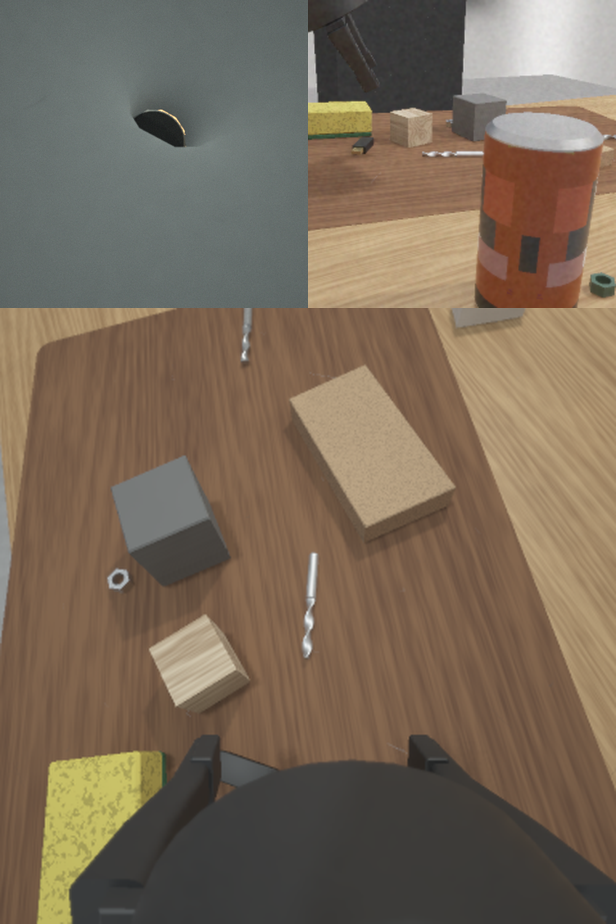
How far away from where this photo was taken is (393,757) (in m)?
0.24

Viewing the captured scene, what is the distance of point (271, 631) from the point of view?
0.905 ft

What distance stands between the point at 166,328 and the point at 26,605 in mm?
311

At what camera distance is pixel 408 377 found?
0.34 metres

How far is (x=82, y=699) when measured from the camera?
26.8 cm

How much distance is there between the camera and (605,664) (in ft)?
0.84

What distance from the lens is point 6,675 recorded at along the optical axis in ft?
0.91

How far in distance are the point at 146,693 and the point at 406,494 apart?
22.7 cm

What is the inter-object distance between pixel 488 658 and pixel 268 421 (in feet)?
0.84

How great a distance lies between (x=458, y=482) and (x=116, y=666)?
0.29 metres

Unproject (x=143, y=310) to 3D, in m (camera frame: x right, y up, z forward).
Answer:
(-0.176, 0.325, 0.403)

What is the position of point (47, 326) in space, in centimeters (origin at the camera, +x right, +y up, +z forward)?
(-29.0, 32.1, 41.0)

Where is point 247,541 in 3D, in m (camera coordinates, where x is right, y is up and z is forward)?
(-0.047, 0.057, 0.301)

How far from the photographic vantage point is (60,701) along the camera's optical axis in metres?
0.27

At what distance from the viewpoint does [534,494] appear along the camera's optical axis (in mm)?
297

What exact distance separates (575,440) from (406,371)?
0.14 meters

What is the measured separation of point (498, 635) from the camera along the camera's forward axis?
0.27m

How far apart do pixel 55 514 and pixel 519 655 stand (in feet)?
1.23
